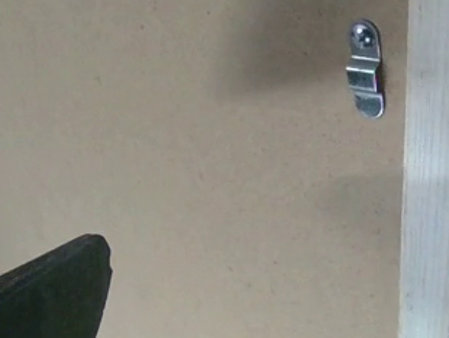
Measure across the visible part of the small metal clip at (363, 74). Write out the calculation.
Actual size ≈ 2.3 cm
Edges: (360, 21), (367, 116)
Size in the image = √((367 - 360)² + (116 - 21)²) = 95 px
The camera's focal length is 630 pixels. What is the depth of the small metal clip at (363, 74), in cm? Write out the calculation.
Distance from the camera = focal length × actual size / size in the image = 630 × 2.3 / 95 = 15.3 cm
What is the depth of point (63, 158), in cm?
25.6
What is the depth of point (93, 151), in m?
0.239
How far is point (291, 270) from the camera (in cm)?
20.4
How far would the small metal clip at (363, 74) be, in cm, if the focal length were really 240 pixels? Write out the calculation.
Distance from the camera = focal length × actual size / size in the image = 240 × 2.3 / 95 = 5.8 cm
